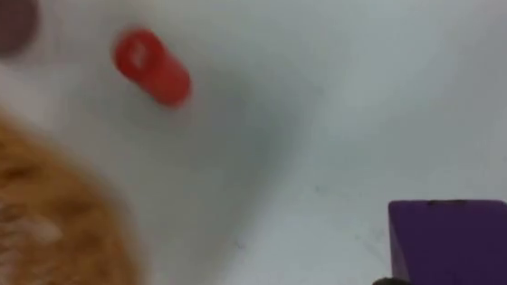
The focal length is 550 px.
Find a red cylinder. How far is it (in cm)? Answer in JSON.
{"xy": [153, 68], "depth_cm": 33.8}
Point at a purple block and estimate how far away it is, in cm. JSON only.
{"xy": [469, 265], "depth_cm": 13.8}
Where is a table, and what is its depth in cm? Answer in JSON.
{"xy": [342, 74], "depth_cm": 39.8}
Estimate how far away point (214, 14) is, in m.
0.41
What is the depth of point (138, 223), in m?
0.39
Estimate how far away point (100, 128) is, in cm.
40.3
